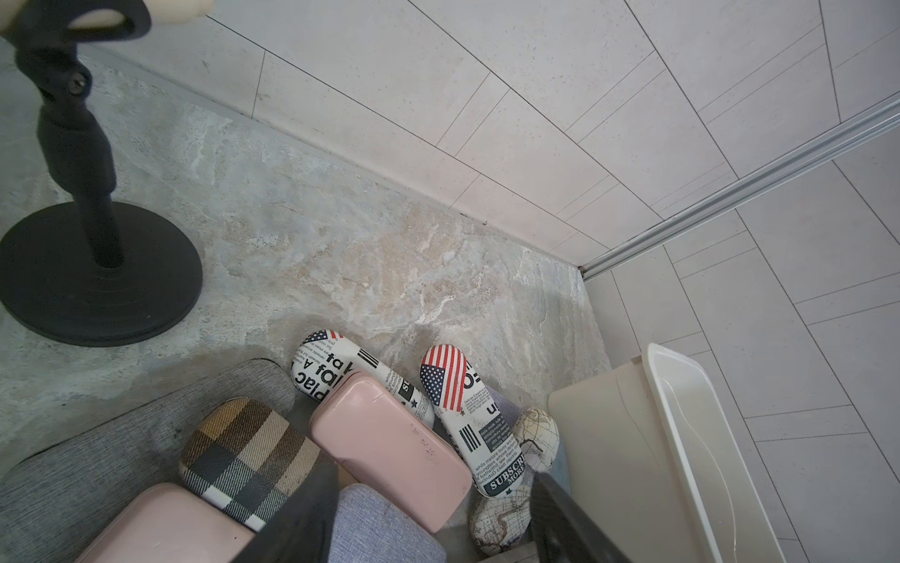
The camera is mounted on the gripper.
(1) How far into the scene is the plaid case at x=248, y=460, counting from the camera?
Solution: 207 millimetres.
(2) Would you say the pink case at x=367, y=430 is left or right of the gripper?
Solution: Left.
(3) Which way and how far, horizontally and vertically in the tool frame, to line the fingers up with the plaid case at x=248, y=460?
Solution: Left 124 millimetres, down 96 millimetres.
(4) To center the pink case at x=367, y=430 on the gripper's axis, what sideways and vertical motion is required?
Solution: Left 61 millimetres, down 133 millimetres.
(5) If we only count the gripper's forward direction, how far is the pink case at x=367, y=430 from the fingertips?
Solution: 131 millimetres.
